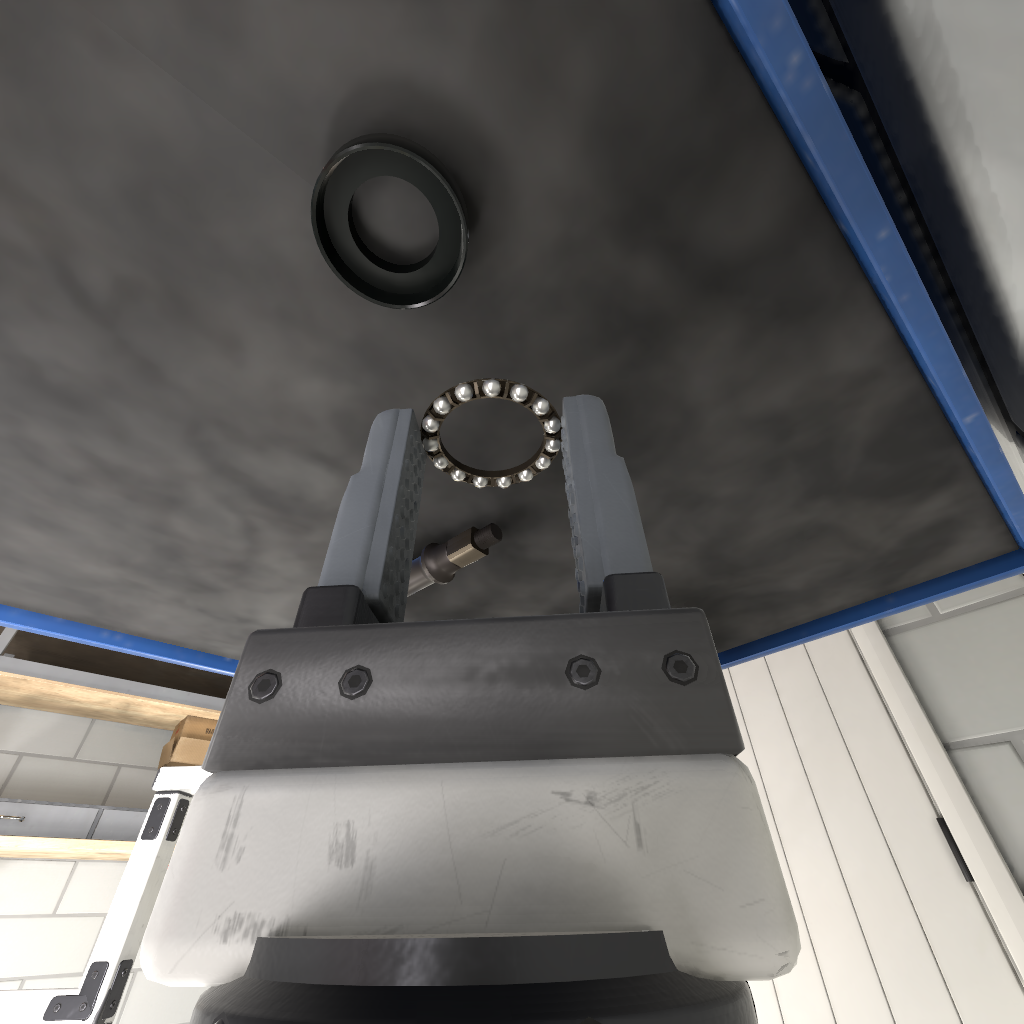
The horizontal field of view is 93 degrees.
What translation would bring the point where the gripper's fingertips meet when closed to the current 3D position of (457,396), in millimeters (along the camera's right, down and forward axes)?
(-8, -5, -12)

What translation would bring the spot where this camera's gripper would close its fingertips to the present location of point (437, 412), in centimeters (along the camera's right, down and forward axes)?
(-1.3, -0.2, -0.9)

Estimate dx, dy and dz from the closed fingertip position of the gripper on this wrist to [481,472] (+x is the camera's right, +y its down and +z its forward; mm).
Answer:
(-3, 11, 12)

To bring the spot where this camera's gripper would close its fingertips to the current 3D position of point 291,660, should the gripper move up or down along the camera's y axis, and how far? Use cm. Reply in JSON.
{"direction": "down", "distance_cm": 4.4}

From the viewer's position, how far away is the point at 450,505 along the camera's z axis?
9.33 inches

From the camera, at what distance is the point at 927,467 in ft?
0.724

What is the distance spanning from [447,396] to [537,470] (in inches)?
1.37

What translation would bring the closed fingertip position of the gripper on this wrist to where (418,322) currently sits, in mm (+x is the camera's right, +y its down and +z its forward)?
(-26, -41, 34)

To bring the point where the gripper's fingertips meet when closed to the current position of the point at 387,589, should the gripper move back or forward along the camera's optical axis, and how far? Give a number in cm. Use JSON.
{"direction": "back", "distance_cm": 3.7}

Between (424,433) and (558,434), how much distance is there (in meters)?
0.035

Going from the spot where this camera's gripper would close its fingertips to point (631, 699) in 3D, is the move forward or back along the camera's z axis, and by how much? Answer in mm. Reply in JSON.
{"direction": "back", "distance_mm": 66}

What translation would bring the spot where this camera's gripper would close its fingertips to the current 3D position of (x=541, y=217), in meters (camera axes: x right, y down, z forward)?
(0.014, -0.062, 0.010)

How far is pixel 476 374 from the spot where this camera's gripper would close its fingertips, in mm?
58

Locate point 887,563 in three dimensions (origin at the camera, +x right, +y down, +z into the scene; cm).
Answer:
(22.1, 3.0, 28.4)

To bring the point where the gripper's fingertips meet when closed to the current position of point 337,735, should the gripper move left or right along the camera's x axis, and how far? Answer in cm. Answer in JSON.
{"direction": "left", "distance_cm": 1.7}

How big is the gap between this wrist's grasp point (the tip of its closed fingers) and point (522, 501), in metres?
0.109

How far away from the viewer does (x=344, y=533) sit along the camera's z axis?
0.097 m

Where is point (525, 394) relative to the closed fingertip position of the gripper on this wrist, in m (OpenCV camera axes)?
(0.009, -0.006, -0.012)

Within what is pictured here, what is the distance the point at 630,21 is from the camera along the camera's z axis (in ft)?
0.353

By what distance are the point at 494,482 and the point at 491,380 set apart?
0.037m
